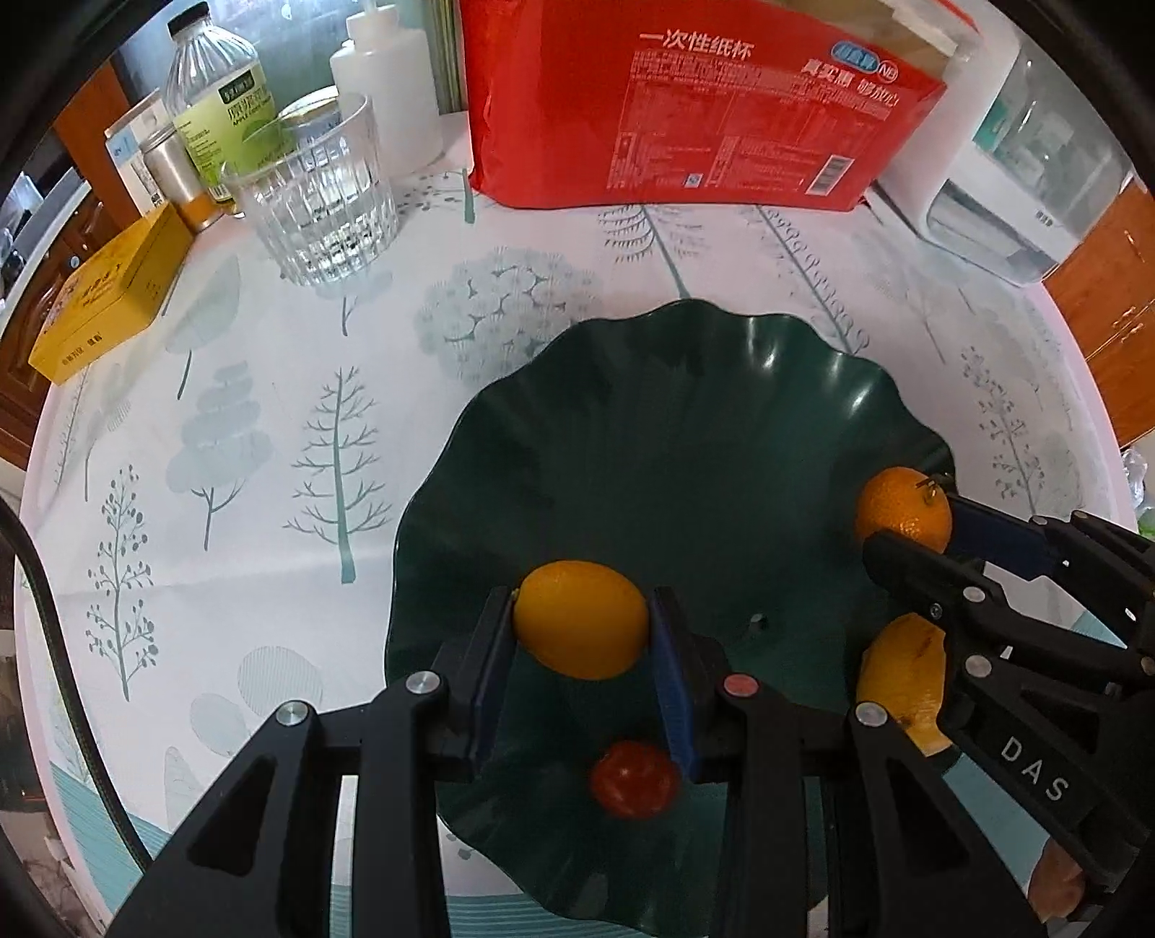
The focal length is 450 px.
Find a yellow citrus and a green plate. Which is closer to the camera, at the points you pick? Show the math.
Yellow citrus: pixel (579, 617), depth ≈ 10.5 cm
Green plate: pixel (695, 447), depth ≈ 16.3 cm
Depths: 10.5 < 16.3
Answer: yellow citrus
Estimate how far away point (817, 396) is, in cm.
16.5
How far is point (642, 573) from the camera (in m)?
0.15
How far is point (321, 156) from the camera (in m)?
0.13
